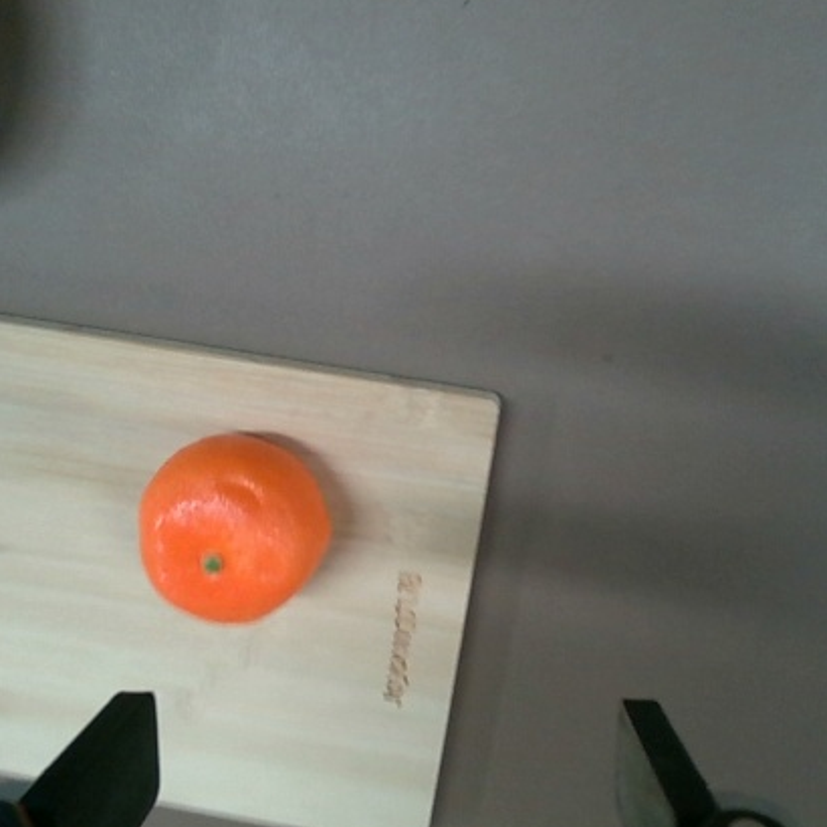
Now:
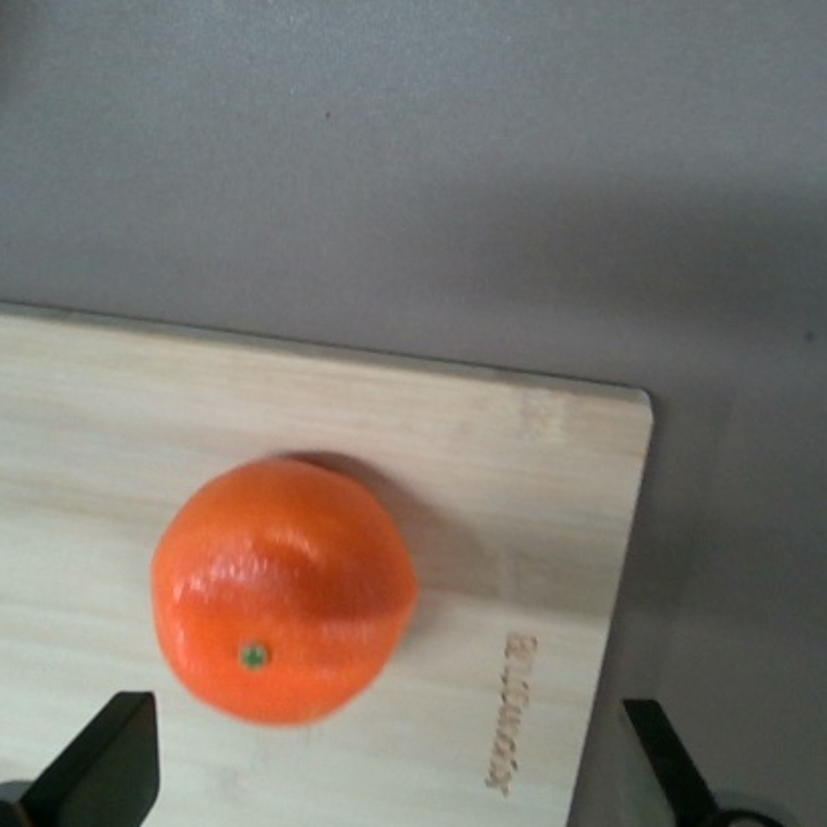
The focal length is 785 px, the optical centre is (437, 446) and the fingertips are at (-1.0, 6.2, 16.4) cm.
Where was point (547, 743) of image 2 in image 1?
[430, 661]
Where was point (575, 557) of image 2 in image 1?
[448, 512]
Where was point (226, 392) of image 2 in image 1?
[196, 386]
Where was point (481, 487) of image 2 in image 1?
[379, 459]
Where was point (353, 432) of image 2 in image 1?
[288, 418]
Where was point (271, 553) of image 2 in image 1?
[228, 490]
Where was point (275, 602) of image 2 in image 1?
[229, 524]
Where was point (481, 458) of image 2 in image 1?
[379, 438]
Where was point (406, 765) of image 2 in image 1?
[323, 682]
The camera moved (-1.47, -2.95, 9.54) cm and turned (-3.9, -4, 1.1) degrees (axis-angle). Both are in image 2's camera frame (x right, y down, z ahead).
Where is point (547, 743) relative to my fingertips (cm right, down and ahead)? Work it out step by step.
In image 1: (430, 661)
Lens distortion: small
With the camera's turn undone = (430, 661) rotated by (3.9, 4, -1.1) degrees = (488, 604)
Shift in y = 604 - 743 = -139 px
Pixels from centre = 604 - 446 = 158 px
Depth = (focal length × move down - pixels from centre × move ahead) / shift = (785 × (-2.95) - 158 × 9.54) / (-139) = (-2315.75 - 1507.32) / (-139) = -3823.07 / (-139) = 27.5 cm
Right of the camera = (x - centre x) × depth / focal length = (547 - 437) × 27.5 / 785 = 3.9 cm
Down from the camera = (y - centre y) × depth / focal length = (743 - 446) × 27.5 / 785 = 10.4 cm
From the fingertips = (right, down, depth) - fingertips = (3.9, 10.4, 27.5) - (-1.0, 6.2, 16.4) = (4.9, 4.2, 11.1) cm
Between the fingers? no
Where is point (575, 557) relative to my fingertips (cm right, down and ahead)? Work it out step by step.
In image 1: (448, 512)
Lens distortion: small
With the camera's turn undone = (448, 512) rotated by (3.9, 4, -1.1) degrees = (504, 458)
Shift in y = 458 - 557 = -99 px
Pixels from centre = 458 - 446 = 12 px
Depth = (focal length × move down - pixels from centre × move ahead) / shift = (785 × (-2.95) - 12 × 9.54) / (-99) = (-2315.75 - 114.48) / (-99) = -2430.23 / (-99) = 24.5 cm
Right of the camera = (x - centre x) × depth / focal length = (575 - 437) × 24.5 / 785 = 4.3 cm
Down from the camera = (y - centre y) × depth / focal length = (557 - 446) × 24.5 / 785 = 3.5 cm
From the fingertips = (right, down, depth) - fingertips = (4.3, 3.5, 24.5) - (-1.0, 6.2, 16.4) = (5.3, -2.7, 8.1) cm
Between the fingers? no
